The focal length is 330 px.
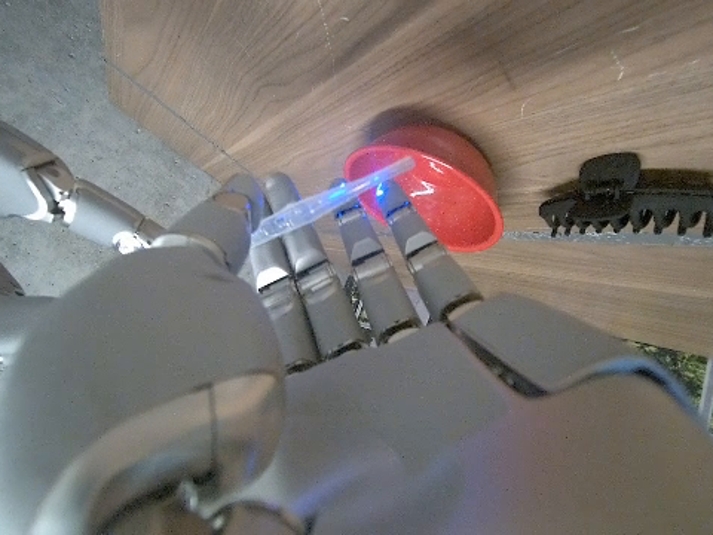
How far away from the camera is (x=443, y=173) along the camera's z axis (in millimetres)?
353

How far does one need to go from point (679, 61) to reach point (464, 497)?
0.787 feet

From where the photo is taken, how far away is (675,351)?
0.462 m

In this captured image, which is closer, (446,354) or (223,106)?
(446,354)

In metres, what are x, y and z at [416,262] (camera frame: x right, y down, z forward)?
(0.021, -0.002, 0.122)

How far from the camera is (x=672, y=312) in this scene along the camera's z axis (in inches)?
15.30

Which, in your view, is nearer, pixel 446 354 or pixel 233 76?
pixel 446 354

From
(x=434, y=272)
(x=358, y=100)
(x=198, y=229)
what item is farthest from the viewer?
(x=358, y=100)

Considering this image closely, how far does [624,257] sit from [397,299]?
33.6 centimetres

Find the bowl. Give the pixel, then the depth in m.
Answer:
(443, 187), 0.363 m

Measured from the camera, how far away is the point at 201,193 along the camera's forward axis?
2.656 feet

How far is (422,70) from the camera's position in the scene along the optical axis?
0.259 metres

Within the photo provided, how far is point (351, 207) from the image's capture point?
15.0 cm

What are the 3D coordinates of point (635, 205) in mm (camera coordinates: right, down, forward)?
(188, -38, 237)

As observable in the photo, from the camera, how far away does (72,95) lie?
2.147ft

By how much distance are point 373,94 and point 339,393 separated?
29.2 centimetres

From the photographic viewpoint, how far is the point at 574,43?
0.198m
